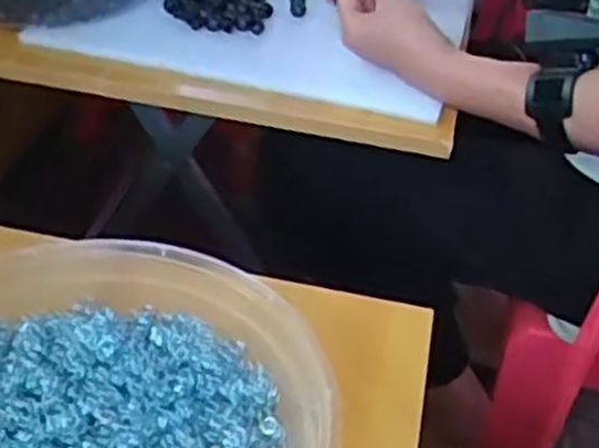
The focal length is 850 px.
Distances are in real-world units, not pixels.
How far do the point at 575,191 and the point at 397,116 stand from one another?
0.162 metres

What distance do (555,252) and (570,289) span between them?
0.041m

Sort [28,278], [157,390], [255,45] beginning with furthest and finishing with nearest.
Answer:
[255,45], [28,278], [157,390]

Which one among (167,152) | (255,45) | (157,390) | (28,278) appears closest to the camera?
(157,390)

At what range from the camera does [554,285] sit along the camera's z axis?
0.789m

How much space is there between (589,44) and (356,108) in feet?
0.614

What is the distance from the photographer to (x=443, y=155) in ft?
2.245

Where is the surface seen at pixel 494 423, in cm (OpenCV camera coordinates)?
(20.2, 20.7, 88.2)

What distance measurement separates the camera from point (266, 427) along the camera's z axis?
379mm

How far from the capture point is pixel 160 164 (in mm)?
981

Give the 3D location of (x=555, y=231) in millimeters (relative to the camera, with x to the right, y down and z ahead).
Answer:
(226, 6, 752)

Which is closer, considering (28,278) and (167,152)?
(28,278)

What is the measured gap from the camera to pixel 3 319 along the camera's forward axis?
0.412 m

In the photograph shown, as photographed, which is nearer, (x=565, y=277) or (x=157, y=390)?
(x=157, y=390)

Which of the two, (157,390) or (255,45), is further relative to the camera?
(255,45)

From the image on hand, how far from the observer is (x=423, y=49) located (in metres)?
0.701

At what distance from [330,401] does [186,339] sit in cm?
8.2

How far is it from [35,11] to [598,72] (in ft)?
1.541

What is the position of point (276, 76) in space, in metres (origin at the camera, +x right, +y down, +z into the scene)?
(-0.019, -0.126, 0.730)

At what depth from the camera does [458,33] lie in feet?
2.866

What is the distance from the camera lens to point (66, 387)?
0.369 metres

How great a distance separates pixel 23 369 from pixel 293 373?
0.394 feet

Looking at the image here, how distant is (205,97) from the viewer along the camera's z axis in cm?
70.8
